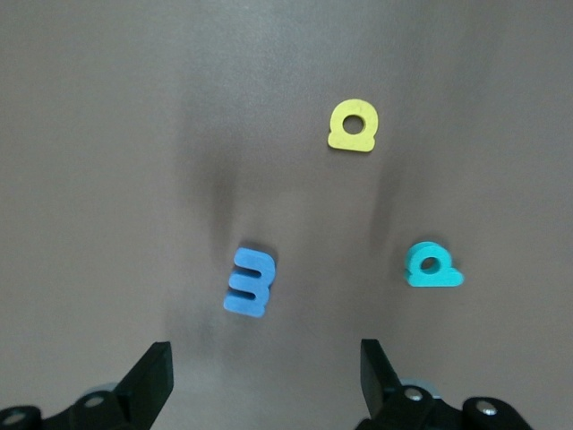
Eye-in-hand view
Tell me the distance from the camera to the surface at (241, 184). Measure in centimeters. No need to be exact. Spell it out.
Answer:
nineteen centimetres
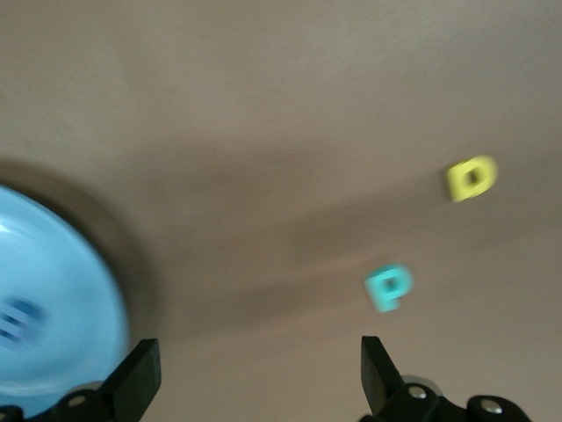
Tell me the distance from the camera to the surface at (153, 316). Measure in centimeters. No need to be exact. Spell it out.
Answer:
twenty-five centimetres
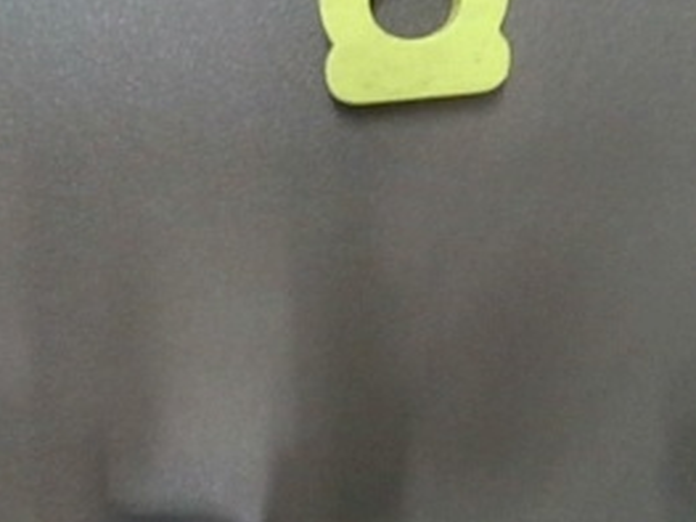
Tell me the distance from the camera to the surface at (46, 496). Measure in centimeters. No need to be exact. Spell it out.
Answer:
fifteen centimetres
